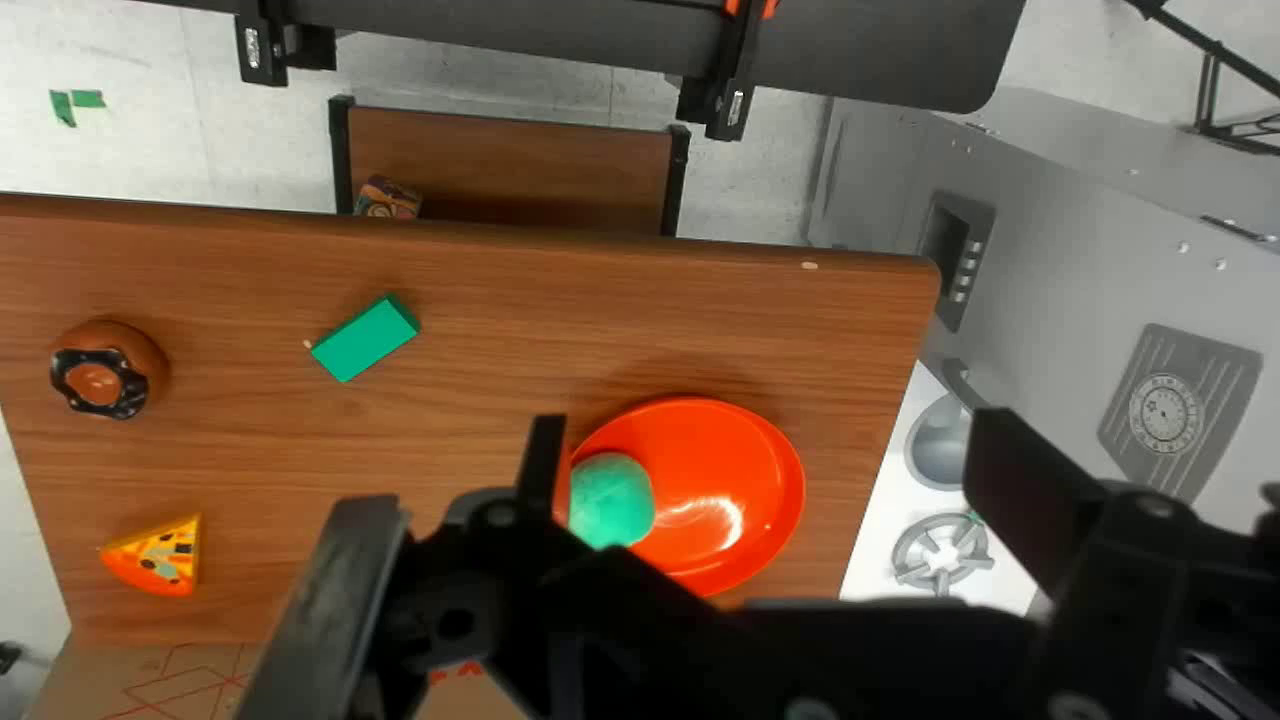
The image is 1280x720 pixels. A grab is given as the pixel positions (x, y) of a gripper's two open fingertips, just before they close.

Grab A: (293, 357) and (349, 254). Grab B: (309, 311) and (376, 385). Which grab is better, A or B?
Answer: B

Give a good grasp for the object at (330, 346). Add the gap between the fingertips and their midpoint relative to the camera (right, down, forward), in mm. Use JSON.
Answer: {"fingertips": [[338, 303], [396, 362]], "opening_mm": 50, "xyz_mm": [-170, -18, 452]}

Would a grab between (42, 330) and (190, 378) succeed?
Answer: Yes

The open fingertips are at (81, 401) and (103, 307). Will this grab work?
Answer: Yes

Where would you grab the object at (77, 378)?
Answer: [[51, 315], [174, 404]]

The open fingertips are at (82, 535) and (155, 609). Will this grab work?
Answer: No

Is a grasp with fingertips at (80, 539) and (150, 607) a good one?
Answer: No

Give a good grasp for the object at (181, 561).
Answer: [[140, 515], [209, 591]]

